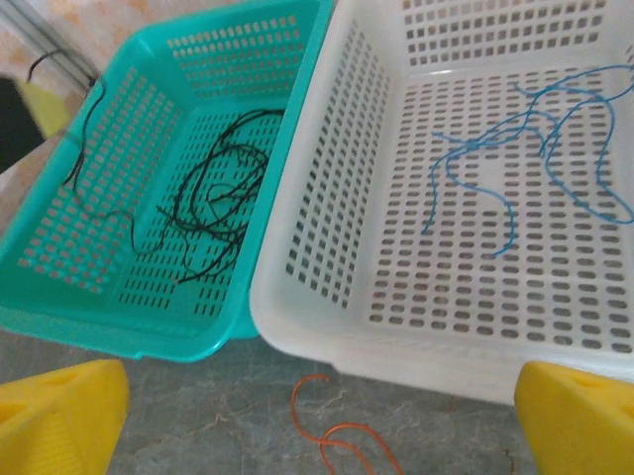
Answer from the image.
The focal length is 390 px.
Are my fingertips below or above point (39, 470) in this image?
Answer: Above.
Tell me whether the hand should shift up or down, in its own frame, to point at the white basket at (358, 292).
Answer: Down.
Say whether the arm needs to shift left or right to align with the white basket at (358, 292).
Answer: Right.
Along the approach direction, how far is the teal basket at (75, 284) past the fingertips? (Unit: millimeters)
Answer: 252 mm.
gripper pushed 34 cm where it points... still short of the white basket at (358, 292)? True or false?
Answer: False.
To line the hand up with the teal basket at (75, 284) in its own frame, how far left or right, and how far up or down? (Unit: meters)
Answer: Left: 0.243 m / down: 0.139 m.
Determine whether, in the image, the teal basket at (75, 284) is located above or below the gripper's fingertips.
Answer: Above.
